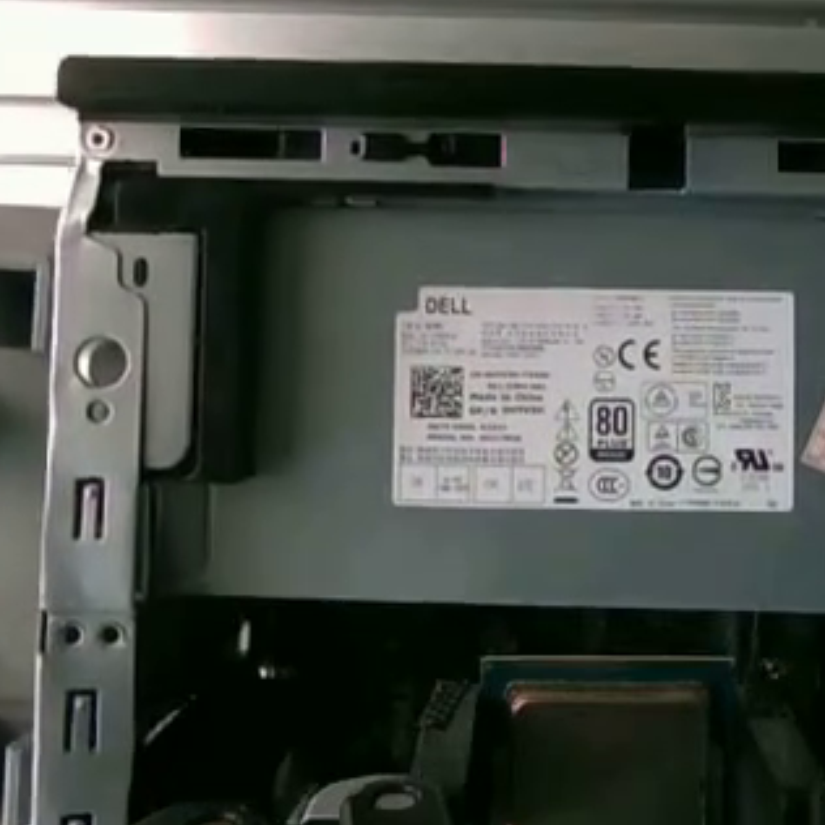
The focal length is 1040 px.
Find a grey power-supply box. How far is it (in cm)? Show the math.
Position in the image: (533, 400)
Opposite edges: (513, 602), (523, 197)
Span in pixels = √((523 − 513)² + (602 − 197)²) = 405 px
Physical span ≈ 7.9 cm
Depth = focal length × physical span / span in pixels = 1040 × 7.9 / 405 = 20.3 cm
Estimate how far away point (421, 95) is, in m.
0.19
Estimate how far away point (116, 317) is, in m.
0.19
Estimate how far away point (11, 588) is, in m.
0.35
